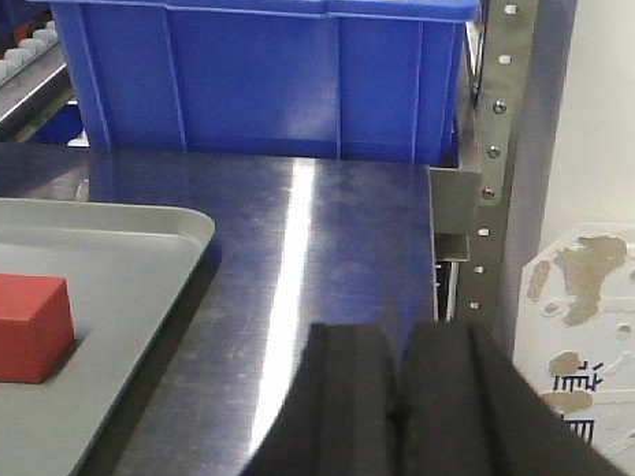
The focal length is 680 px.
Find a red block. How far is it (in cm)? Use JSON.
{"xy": [13, 328], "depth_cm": 30.1}
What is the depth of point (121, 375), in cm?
31.9
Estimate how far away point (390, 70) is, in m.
0.553
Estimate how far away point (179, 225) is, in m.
0.441
